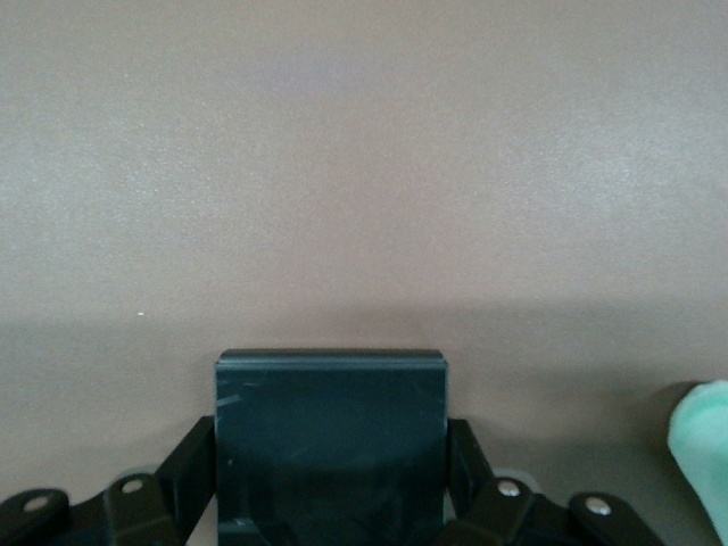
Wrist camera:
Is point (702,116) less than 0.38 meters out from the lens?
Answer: yes
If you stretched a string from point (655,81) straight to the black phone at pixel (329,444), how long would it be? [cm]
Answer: 16.6 centimeters
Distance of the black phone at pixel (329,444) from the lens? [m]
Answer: 0.135 meters
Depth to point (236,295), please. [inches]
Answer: 5.9 inches
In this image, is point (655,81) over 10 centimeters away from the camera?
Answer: yes
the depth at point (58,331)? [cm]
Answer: 14.7 centimeters
